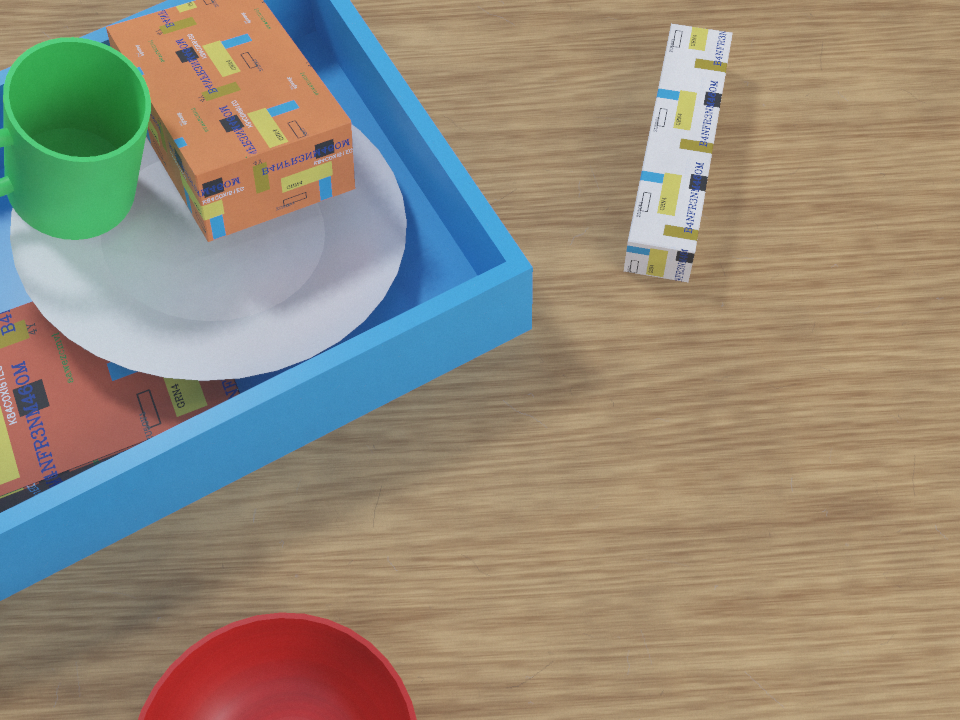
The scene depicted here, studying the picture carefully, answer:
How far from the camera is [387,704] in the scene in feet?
2.223

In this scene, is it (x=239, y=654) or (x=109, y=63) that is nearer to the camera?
(x=239, y=654)

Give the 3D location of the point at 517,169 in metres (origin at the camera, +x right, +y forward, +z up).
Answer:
(0.025, 0.867, 0.129)

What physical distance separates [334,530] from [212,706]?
12.2 cm

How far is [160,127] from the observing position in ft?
2.534

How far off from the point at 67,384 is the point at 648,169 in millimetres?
385

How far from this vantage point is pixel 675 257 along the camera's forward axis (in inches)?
31.48

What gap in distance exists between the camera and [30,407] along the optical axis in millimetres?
765

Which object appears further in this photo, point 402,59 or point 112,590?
point 402,59

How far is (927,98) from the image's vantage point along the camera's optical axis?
885 millimetres

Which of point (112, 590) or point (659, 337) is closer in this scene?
point (112, 590)

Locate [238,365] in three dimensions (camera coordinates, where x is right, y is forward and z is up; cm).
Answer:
(-14.2, 75.1, -0.3)

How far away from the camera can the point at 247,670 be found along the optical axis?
696mm

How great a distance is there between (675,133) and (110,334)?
0.377 metres

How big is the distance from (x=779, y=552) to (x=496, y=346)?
0.697ft

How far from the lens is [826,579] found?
2.399ft

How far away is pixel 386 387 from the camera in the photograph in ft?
2.534
